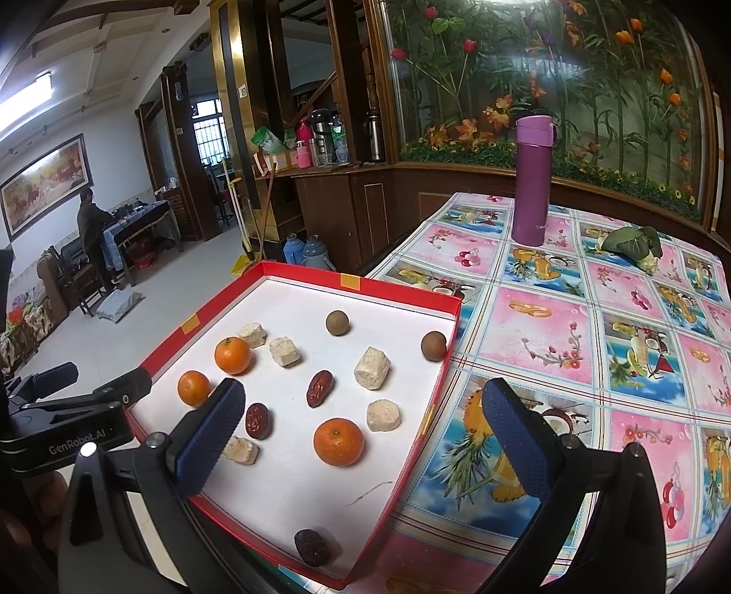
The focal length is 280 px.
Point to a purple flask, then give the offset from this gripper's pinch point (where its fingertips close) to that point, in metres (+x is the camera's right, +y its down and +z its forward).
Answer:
(532,178), offset (0.270, -0.231, 0.227)

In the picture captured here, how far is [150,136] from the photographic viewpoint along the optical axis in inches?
118.10

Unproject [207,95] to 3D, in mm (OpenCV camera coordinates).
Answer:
(-2863, -3796, 3552)

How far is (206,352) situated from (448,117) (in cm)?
144.5

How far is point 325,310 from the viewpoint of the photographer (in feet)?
1.019

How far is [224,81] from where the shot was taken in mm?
1497

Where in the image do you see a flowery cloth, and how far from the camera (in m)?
[594,329], 0.241 m

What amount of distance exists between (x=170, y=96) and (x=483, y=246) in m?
3.883

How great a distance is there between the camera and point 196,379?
20.4cm

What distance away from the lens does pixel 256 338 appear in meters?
0.263

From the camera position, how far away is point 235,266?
2.277 metres

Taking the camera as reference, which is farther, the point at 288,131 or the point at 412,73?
the point at 288,131

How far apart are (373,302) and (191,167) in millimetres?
3708

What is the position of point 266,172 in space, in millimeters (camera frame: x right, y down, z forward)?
(-674, -900, 1748)

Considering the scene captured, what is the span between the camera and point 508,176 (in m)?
1.080

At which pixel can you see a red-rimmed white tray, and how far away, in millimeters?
[402, 295], 296 millimeters

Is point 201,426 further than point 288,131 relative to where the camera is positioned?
No

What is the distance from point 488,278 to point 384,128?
1.297 m

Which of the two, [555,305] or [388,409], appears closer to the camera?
[388,409]

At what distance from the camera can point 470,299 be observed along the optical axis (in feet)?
1.052
